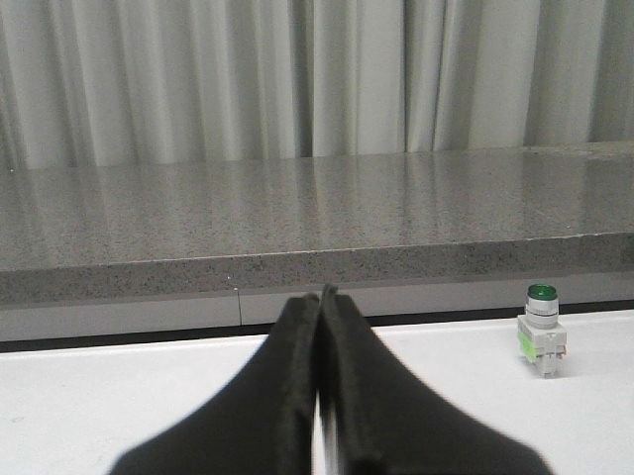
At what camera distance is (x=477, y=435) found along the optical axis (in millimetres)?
64

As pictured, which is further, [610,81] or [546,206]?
[610,81]

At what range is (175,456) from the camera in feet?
0.197

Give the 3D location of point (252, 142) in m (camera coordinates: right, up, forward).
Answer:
(-0.154, 0.172, 1.137)

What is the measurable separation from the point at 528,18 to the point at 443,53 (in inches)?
7.74

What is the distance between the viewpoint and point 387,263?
1.717 ft

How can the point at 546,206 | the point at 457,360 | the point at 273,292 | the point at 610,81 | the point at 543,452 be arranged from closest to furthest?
the point at 543,452 < the point at 457,360 < the point at 273,292 < the point at 546,206 < the point at 610,81

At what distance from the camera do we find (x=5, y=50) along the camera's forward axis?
102.8cm

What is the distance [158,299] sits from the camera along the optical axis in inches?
20.73

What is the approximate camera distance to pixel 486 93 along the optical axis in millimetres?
1143

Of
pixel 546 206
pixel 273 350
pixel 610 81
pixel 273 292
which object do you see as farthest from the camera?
pixel 610 81

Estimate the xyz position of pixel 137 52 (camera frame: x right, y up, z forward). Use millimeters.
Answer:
(-391, 352, 1059)

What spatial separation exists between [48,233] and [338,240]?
38.1 centimetres

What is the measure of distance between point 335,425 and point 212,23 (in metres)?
1.079

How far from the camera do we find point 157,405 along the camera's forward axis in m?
0.436

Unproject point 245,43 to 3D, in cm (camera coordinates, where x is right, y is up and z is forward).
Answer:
(-15.9, 37.7, 106.5)

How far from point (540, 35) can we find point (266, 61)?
62.2 cm

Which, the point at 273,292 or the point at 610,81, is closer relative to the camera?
the point at 273,292

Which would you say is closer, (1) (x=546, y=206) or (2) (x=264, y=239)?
(2) (x=264, y=239)

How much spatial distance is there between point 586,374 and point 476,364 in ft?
0.313

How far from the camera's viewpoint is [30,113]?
1.069m

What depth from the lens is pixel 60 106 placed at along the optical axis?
110.3cm
